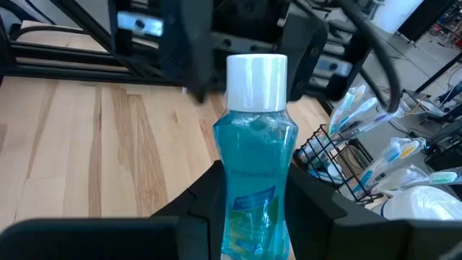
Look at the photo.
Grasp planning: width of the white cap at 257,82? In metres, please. I'd say 0.023 metres.
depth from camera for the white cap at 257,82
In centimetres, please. Roughly 8.7 centimetres from the viewpoint.
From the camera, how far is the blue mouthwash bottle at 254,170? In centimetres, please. It's 8.9 centimetres away.
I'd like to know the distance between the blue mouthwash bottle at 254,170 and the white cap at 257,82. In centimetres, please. About 3.3 centimetres.
